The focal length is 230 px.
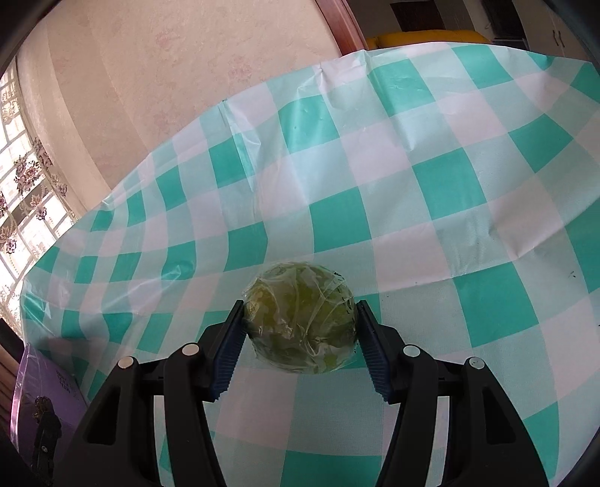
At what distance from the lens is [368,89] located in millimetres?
191

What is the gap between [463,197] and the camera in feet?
0.53

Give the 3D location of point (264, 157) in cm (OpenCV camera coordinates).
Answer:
(-4.2, -10.4, 24.8)

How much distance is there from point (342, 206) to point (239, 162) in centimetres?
13.6

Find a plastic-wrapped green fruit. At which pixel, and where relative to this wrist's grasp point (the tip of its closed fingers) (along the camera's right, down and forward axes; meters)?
(299,318), offset (-0.002, -0.007, -0.036)

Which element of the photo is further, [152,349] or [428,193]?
[152,349]

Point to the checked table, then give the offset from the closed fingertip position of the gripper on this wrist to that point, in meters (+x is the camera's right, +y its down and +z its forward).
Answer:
[431,210], offset (0.111, -0.070, 0.046)

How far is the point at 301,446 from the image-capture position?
0.10m

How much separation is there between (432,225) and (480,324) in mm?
94

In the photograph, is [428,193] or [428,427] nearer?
[428,427]

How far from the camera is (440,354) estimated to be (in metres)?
0.11

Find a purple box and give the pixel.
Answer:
(41, 390)

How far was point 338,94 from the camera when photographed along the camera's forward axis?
0.672 feet

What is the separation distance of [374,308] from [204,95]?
2.415 ft

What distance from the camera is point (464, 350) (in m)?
0.10

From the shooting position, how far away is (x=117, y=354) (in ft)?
0.74

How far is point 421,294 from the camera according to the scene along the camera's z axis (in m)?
0.15

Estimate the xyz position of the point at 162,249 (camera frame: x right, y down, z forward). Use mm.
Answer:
(-215, 1, 312)

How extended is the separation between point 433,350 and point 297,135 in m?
0.23

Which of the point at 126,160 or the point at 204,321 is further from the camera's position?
the point at 126,160
